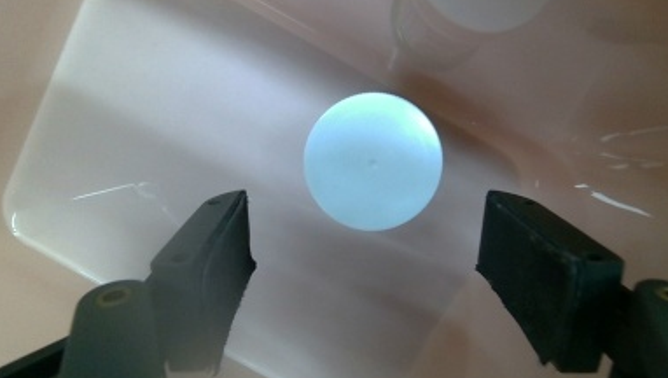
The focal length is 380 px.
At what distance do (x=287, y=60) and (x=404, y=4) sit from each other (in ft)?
0.17

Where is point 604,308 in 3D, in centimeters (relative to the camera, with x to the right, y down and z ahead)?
(4.8, 2.1, 6.6)

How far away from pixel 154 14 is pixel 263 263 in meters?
0.12

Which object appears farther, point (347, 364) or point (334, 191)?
point (347, 364)

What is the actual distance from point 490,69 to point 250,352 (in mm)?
166

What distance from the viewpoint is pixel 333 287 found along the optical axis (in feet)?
0.57

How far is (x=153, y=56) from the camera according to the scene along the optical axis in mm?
162

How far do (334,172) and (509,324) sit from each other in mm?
121

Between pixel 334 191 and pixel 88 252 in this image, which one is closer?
pixel 334 191

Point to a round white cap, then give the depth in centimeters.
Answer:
(373,161), 11.0 centimeters

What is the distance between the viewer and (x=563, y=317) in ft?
0.22

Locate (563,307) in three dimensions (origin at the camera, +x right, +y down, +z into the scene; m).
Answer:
(0.041, 0.021, 0.068)

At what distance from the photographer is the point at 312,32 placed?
0.515 feet

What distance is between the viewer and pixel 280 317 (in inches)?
6.95

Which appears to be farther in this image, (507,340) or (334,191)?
(507,340)

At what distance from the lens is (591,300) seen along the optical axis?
66 mm

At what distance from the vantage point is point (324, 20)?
6.14 inches

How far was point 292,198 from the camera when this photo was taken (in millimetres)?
168
